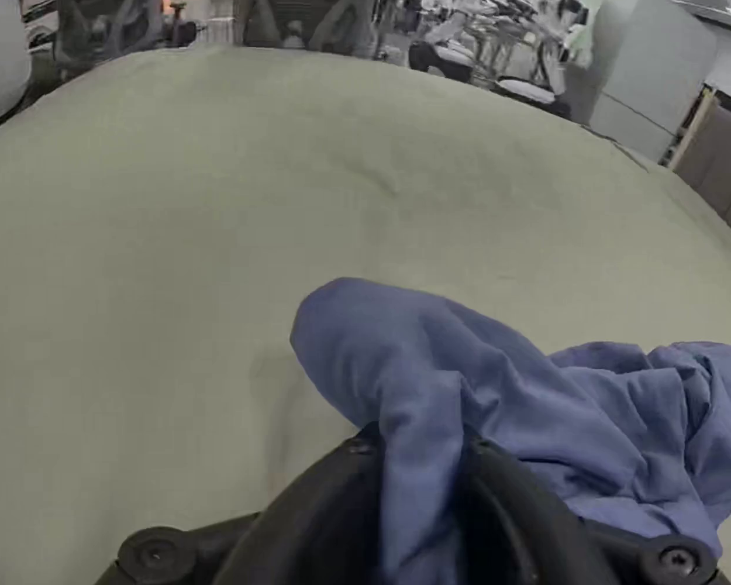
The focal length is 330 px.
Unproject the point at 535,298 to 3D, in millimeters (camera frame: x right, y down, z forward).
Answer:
(128, 5, 228)

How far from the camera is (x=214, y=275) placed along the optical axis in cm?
20.1

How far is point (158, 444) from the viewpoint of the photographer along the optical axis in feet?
0.426

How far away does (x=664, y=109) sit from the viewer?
6.236 ft

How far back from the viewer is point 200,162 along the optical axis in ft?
0.942

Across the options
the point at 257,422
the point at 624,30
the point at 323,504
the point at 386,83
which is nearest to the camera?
the point at 323,504

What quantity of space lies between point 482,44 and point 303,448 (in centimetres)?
406.8

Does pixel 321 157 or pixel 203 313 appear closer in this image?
pixel 203 313

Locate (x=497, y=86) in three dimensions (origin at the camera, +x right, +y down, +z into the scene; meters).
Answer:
(1.061, -1.755, 2.312)

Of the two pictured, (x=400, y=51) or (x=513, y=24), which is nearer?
(x=513, y=24)

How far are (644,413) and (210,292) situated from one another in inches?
9.73

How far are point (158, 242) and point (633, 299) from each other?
0.410 meters

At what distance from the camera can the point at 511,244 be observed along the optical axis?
27.0 centimetres

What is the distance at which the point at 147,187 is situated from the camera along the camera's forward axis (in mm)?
252

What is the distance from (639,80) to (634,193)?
2843 mm

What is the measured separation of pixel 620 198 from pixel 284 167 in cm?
52.4

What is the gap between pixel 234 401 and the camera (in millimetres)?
152

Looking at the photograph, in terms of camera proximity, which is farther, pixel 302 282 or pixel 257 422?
pixel 302 282

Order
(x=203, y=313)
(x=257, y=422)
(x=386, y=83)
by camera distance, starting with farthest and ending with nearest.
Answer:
(x=386, y=83)
(x=203, y=313)
(x=257, y=422)

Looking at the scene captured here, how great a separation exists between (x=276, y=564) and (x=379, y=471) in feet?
0.136

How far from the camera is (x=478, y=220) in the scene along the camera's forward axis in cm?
28.8

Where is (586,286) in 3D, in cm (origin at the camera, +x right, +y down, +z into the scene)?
(19.4, -0.5, 24.9)

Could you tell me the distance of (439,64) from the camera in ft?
9.203
